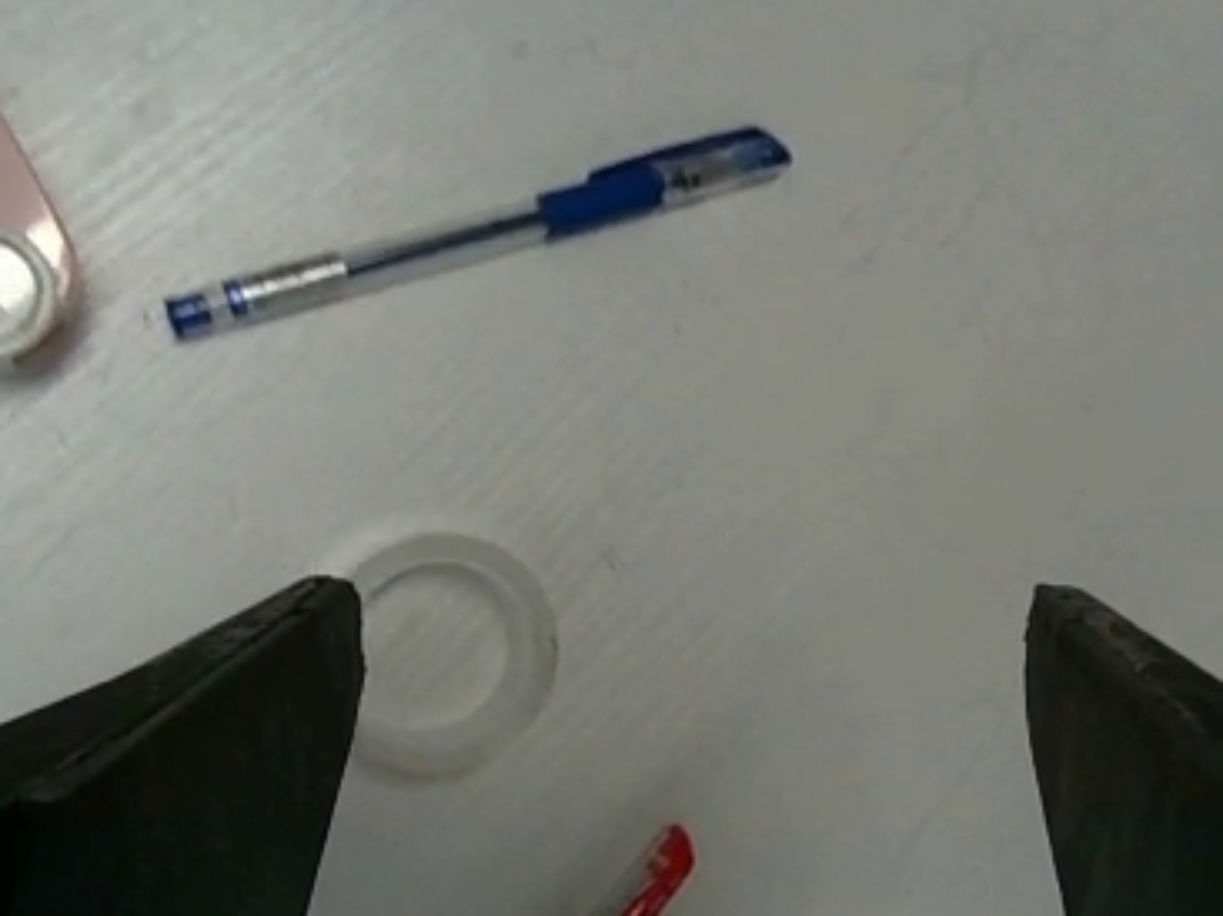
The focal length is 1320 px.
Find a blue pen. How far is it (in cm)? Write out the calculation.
Location: (686, 172)
Endpoints: (169, 317), (784, 147)
Span in the image = √((784 - 169)² + (317 - 147)²) = 638 px
Physical span ≈ 14.9 cm
Depth = focal length · physical span / span in the image = 1320 · 14.9 / 638 = 30.8 cm
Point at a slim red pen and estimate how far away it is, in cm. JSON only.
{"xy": [659, 874], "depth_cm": 30.6}
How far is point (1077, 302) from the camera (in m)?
0.368
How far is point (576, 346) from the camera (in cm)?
31.0
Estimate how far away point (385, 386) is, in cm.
29.2
